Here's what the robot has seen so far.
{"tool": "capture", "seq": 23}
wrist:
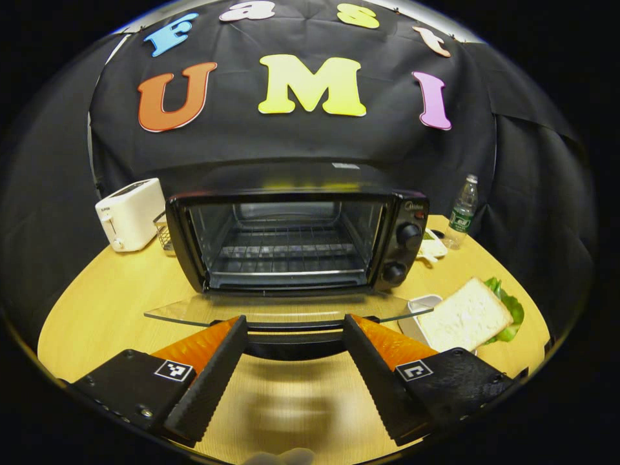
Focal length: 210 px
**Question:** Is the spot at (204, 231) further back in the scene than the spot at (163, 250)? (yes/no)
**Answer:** no

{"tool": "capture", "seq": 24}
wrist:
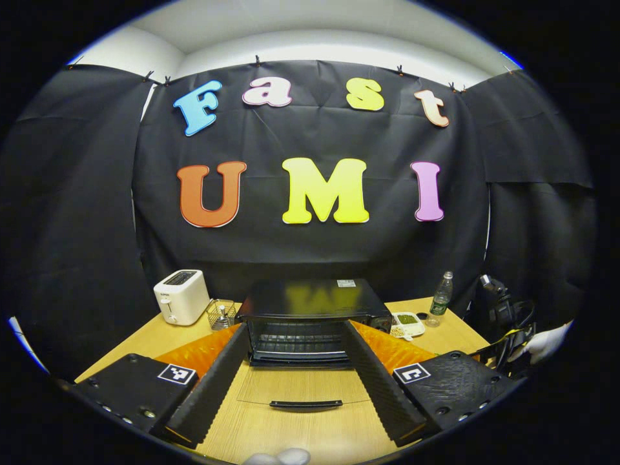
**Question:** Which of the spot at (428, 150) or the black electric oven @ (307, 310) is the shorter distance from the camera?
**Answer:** the black electric oven @ (307, 310)

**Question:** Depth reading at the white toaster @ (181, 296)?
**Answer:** about 48.3cm

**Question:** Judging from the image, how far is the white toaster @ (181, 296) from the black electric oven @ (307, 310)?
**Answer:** about 38.0cm

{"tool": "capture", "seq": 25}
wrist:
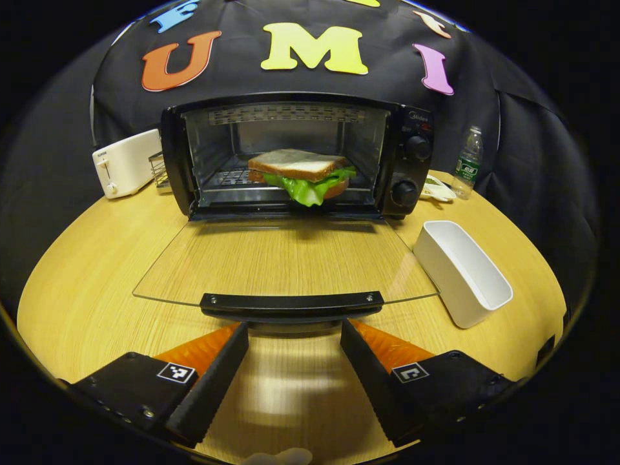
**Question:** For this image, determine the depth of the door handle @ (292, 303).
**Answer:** about 13.6cm

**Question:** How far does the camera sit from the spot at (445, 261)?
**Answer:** about 17.2cm

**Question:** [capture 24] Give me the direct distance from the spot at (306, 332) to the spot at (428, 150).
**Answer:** about 88.9cm

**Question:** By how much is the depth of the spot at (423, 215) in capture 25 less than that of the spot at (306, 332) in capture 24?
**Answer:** 17.3cm

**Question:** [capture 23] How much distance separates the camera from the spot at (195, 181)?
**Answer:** about 54.2cm

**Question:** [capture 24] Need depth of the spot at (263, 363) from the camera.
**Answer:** about 37.8cm

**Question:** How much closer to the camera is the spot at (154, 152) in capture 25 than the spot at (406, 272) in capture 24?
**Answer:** 37.7cm

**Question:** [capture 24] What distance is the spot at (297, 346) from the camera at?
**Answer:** about 44.0cm

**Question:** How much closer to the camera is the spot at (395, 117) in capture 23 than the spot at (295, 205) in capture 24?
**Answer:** 21.1cm

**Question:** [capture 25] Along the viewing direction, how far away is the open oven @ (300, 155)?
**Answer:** about 27.2cm

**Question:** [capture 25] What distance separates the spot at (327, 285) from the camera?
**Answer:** about 20.1cm

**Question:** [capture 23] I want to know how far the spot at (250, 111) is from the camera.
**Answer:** about 46.9cm

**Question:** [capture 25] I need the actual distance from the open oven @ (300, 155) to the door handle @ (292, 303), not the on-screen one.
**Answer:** about 22.6cm

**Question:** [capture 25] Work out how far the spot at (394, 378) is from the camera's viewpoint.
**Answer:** about 6.1cm

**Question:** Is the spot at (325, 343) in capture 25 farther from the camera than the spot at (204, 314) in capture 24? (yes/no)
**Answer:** no

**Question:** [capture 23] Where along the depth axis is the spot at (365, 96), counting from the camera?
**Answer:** about 47.7cm

